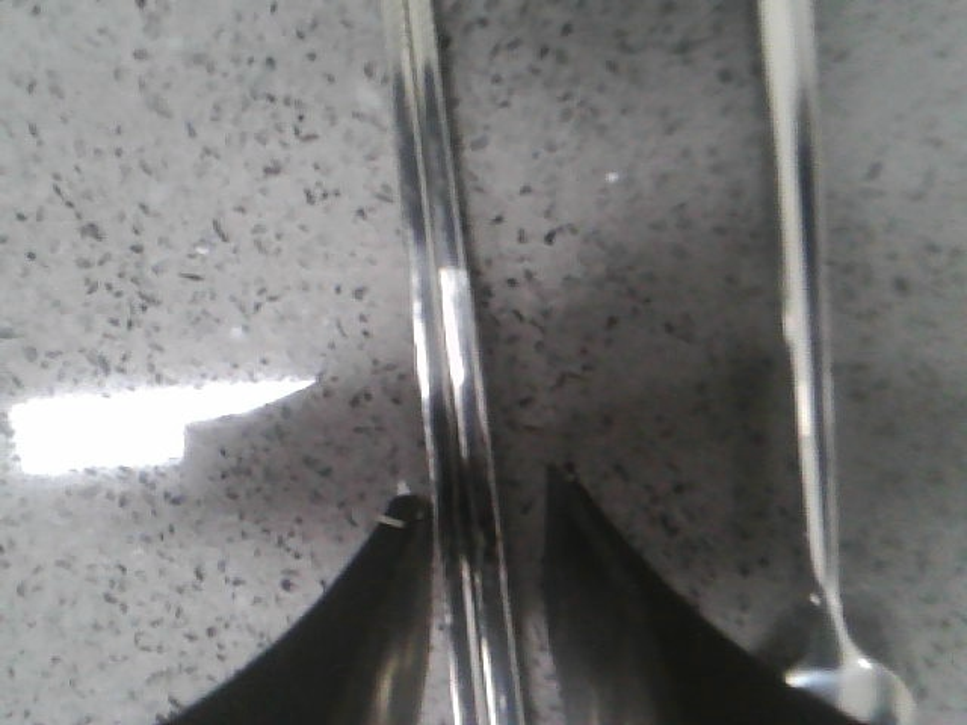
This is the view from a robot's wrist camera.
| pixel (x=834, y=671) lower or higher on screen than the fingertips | lower |
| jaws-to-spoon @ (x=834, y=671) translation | 6.3 centimeters right, then 3.5 centimeters down, then 1.2 centimeters forward |
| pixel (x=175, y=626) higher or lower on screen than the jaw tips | lower |
